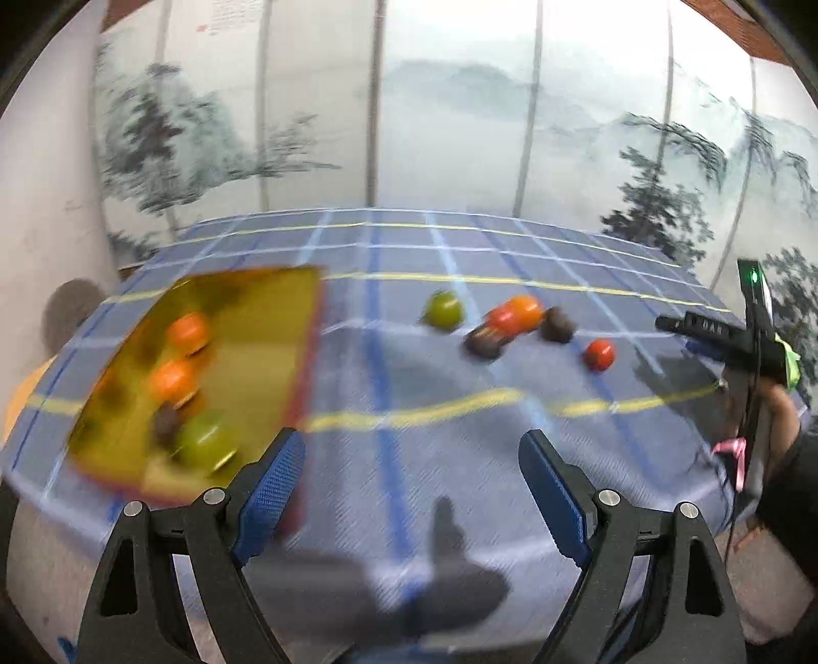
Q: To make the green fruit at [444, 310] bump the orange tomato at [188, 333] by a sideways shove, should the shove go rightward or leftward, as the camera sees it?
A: Leftward.
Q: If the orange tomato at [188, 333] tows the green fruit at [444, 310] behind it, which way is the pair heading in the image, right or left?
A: Left.
